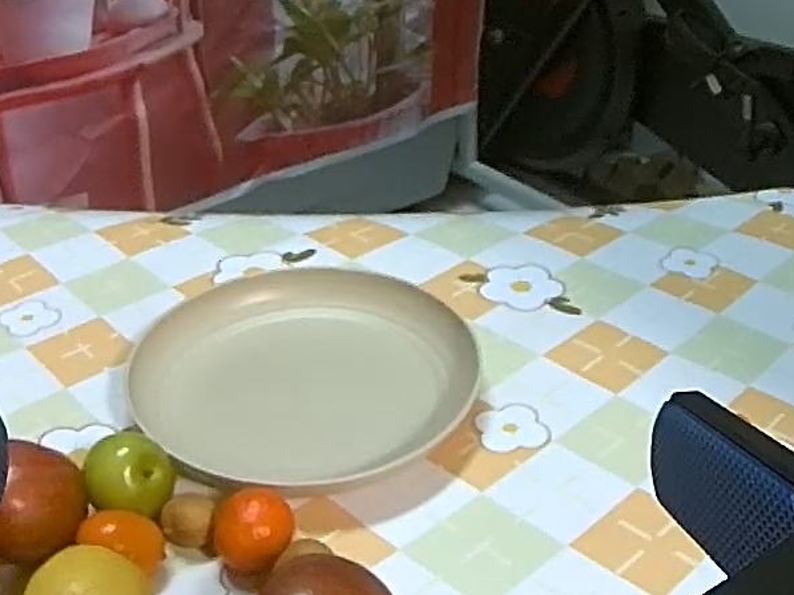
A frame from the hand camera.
Question: To blur out the red apple at 31,501 for privacy, which half of the image can stay sharp, right or left?
Answer: Right.

Question: After rotating the image a quarter turn to the left, would the small brown fruit at 186,521 sit above or below the red apple at 31,501?
Answer: Above.

Question: If the robot kept only the left half of the image, would the small brown fruit at 186,521 still be visible?
Answer: Yes.

